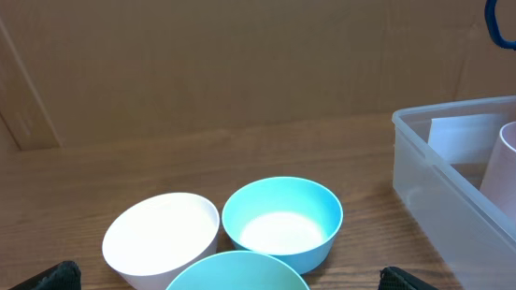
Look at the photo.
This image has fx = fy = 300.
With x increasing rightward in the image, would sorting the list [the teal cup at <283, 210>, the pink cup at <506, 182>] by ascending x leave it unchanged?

yes

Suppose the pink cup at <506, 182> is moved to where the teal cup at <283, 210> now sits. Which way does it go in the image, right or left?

left

